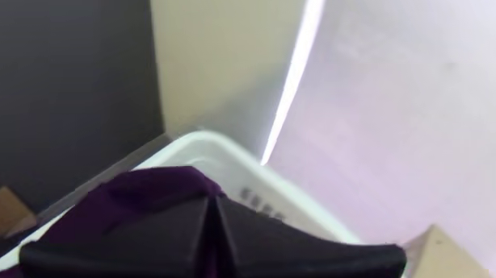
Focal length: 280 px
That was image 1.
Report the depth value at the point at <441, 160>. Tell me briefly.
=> The depth of the point at <441, 160> is 436 millimeters.
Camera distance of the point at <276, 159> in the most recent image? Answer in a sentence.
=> The point at <276, 159> in the most recent image sits 788 millimeters from the camera.
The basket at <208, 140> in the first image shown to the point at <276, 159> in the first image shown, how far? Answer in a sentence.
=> The Euclidean distance from the basket at <208, 140> in the first image shown to the point at <276, 159> in the first image shown measures 408 millimeters.
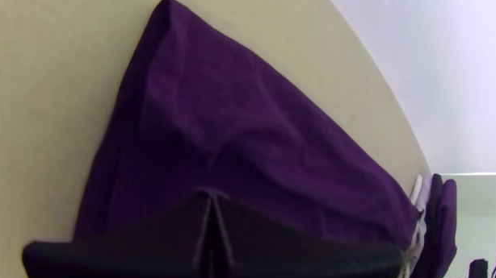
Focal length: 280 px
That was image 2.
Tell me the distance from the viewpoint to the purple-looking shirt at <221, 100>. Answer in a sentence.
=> The range from the camera to the purple-looking shirt at <221, 100> is 218 millimeters.
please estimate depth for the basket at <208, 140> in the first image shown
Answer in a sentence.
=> By my estimate, the basket at <208, 140> in the first image shown is 409 millimeters from the camera.
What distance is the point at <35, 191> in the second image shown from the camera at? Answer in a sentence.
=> The z-distance from the camera to the point at <35, 191> in the second image shown is 132 millimeters.
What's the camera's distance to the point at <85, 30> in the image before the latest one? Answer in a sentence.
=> The point at <85, 30> in the image before the latest one sits 675 millimeters from the camera.
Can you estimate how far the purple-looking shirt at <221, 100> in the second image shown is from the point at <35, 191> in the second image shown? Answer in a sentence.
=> The real-world distance between the point at <35, 191> in the second image shown and the purple-looking shirt at <221, 100> in the second image shown is approximately 152 millimeters.
